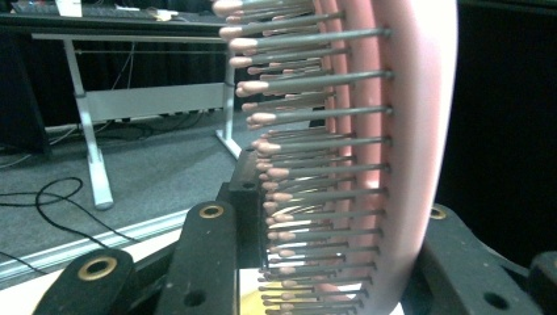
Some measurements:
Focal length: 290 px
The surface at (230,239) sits 64 millimetres from the camera.
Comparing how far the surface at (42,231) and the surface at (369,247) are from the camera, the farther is the surface at (42,231).
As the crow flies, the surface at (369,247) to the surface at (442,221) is 21 millimetres.
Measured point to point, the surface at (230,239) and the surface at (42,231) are 1389 millimetres apart.
